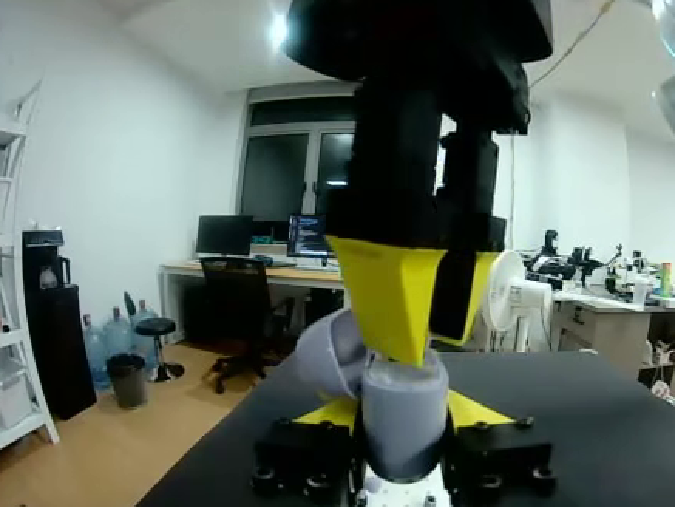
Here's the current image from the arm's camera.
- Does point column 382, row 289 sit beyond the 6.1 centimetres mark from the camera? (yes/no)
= yes
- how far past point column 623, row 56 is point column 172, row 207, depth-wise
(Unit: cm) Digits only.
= 130
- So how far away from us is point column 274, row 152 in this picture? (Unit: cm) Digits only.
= 330
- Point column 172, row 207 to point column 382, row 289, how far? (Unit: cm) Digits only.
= 300
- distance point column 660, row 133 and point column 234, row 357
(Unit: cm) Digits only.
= 455
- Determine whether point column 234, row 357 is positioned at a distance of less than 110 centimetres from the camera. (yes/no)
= no
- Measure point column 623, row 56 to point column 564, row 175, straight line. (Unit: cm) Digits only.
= 123
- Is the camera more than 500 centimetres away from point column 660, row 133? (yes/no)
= no
